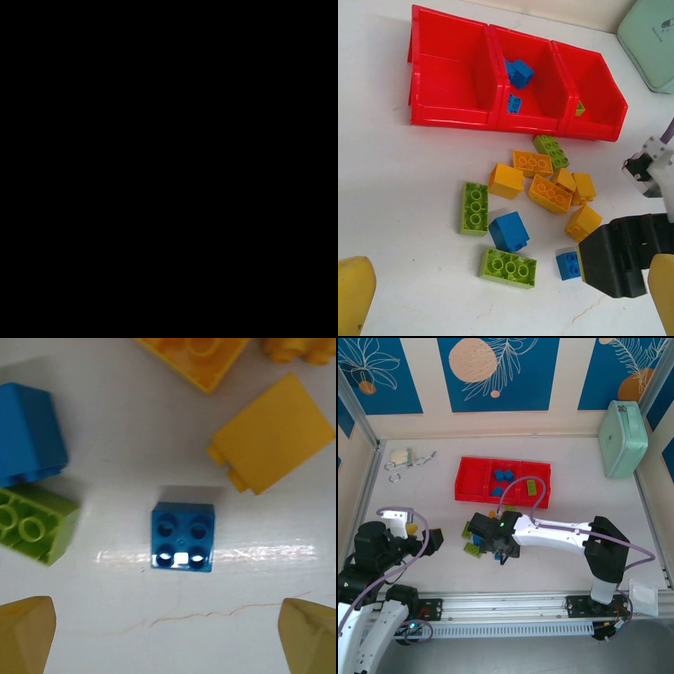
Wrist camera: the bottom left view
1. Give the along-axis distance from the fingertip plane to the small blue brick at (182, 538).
0.051 metres
